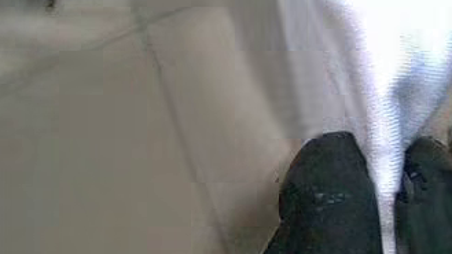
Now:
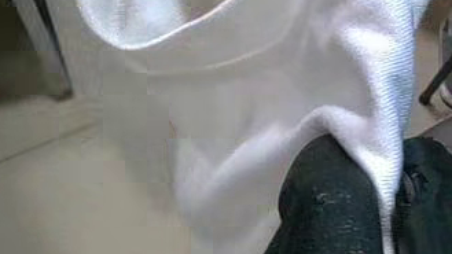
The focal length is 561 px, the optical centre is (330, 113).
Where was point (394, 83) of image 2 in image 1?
moved
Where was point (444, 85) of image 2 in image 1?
out of view
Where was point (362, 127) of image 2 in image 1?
moved
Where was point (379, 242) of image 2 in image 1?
on the gripper
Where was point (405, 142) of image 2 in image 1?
on the gripper
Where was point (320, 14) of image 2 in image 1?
moved
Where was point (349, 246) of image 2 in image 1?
on the gripper
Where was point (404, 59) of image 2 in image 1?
moved
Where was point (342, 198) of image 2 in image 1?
on the gripper
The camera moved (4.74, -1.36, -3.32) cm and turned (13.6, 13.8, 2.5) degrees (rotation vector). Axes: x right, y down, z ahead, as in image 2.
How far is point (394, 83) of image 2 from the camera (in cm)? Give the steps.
Same point in image 1: it moved, so can't triangulate
Depth ≈ 7.7 cm
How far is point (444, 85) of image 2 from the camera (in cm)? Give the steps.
Same point in image 1: out of view, so can't triangulate
Depth ≈ 120.3 cm
